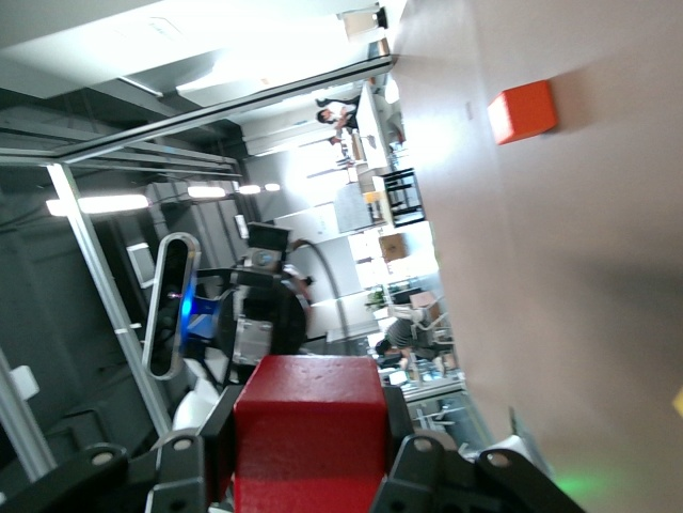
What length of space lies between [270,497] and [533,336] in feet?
2.006

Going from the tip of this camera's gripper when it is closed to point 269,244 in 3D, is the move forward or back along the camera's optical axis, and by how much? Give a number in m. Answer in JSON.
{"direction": "forward", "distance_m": 0.157}

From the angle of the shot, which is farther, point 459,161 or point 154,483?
point 459,161

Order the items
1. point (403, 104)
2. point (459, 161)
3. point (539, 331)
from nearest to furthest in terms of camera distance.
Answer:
1. point (539, 331)
2. point (459, 161)
3. point (403, 104)

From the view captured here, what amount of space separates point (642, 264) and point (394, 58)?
110.3cm

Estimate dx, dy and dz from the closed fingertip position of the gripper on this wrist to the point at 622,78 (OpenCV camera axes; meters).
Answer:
(0.230, -0.201, 0.158)

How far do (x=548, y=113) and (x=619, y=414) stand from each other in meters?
0.332

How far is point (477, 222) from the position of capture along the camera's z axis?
2.653ft

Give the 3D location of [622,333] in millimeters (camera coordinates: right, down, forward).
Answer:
(274, 74, 402)

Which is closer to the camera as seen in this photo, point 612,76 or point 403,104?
point 612,76

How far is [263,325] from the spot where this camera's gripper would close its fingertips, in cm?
14.0

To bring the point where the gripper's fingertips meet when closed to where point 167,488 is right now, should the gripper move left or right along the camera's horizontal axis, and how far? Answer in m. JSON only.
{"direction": "left", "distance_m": 0.029}

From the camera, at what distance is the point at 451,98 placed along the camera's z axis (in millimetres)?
774

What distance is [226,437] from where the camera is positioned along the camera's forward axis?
0.421 ft

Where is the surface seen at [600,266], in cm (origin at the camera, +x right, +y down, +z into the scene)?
(25.8, 0.8, 41.3)

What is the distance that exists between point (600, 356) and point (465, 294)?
24.12 inches

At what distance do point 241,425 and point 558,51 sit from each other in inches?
17.37

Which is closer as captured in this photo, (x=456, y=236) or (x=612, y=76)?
(x=612, y=76)

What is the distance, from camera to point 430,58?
847mm

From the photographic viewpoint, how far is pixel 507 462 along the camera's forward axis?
0.344 ft

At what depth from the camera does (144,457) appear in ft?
0.381

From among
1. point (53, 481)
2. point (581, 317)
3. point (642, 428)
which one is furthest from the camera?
point (581, 317)

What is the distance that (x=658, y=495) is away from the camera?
16.06 inches

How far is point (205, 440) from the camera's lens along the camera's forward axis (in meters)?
0.119

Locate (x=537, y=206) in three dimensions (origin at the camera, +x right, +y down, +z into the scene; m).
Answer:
(0.246, -0.065, 0.524)

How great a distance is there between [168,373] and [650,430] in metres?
0.441

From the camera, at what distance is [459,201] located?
91.2 centimetres
